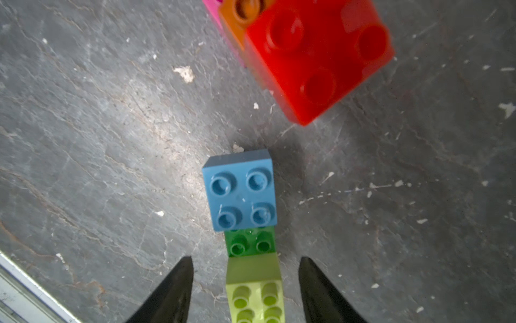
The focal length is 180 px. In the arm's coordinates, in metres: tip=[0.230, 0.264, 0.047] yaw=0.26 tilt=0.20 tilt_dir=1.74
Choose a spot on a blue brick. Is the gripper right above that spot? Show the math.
Blue brick: at (239, 177)
Spot straight below the gripper: (249, 240)
Gap right in the image ≈ -0.006 m
Gap up in the image ≈ 0.045 m
Image right, in the arm's axes = (cos(yaw), sin(yaw)) = (cos(0.26), sin(0.26)) = (0.966, 0.257)
Image up, in the arm's axes = (-sin(yaw), cos(yaw)) = (-0.257, 0.966)
Move = gap right × image right + gap up × image up = -0.006 × (0.966, 0.257) + 0.045 × (-0.257, 0.966) = (-0.017, 0.042) m
New position = tip + move = (0.230, 0.264) + (-0.017, 0.042) = (0.213, 0.306) m
Distance to move = √((-0.017)² + 0.042²) = 0.045 m
Lined up (within 0.02 m)? 0.045 ≥ 0.02, so no
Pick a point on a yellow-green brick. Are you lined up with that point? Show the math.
Yellow-green brick: at (253, 275)
Spot straight below the gripper: (249, 240)
Gap right in the image ≈ 0.002 m
Gap up in the image ≈ -0.012 m
Image right, in the arm's axes = (cos(yaw), sin(yaw)) = (cos(0.26), sin(0.26)) = (0.966, 0.257)
Image up, in the arm's axes = (-sin(yaw), cos(yaw)) = (-0.257, 0.966)
Move = gap right × image right + gap up × image up = 0.002 × (0.966, 0.257) + (-0.012) × (-0.257, 0.966) = (0.005, -0.011) m
New position = tip + move = (0.230, 0.264) + (0.005, -0.011) = (0.235, 0.253) m
Distance to move = √(0.005² + (-0.011)²) = 0.012 m
Lined up (within 0.02 m)? 0.012 < 0.02, so yes
